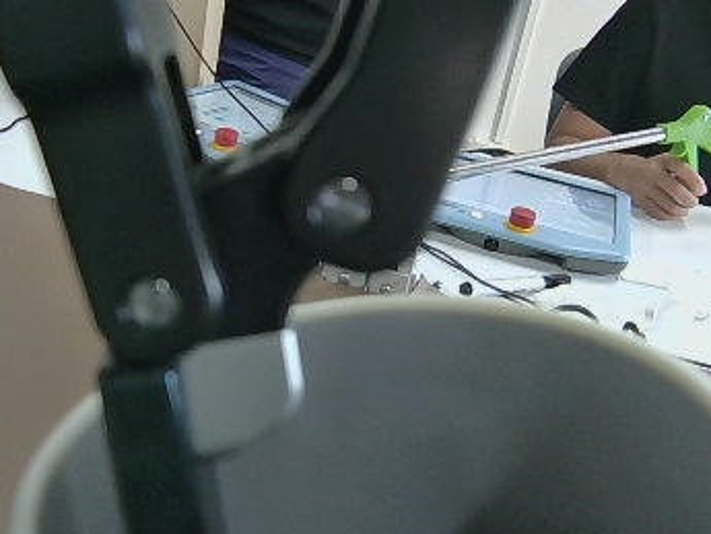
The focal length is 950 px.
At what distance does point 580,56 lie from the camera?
154.4 centimetres

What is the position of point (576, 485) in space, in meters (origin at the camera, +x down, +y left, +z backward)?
(0.032, -0.032, -0.142)

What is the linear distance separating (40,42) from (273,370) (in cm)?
3.9

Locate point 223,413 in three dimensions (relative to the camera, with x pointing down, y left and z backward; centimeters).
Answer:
(1.5, 1.3, -9.6)

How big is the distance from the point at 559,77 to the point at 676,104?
20.5cm

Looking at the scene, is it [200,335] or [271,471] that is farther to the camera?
[271,471]

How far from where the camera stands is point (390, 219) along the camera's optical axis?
0.089 metres

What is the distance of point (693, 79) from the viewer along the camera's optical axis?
1.462 m

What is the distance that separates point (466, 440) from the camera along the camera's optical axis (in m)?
0.148

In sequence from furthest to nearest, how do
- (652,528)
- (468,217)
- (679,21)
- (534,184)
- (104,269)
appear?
(679,21) > (534,184) > (468,217) > (652,528) > (104,269)

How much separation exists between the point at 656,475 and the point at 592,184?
3.777 ft

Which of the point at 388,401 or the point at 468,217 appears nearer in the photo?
the point at 388,401

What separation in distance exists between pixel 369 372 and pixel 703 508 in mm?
50

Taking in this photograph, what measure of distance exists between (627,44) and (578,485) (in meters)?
1.450

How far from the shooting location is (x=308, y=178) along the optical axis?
8.5 centimetres

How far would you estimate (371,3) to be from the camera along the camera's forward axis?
8.0 cm

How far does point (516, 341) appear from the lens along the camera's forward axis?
0.143 meters

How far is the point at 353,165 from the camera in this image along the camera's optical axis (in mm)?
85

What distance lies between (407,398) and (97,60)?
0.278ft

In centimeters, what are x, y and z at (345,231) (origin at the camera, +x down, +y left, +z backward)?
(-0.3, 0.1, -8.9)

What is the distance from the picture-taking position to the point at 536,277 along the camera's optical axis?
1.013 meters

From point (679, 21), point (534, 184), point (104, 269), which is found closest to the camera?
point (104, 269)

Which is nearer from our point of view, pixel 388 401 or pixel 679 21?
pixel 388 401
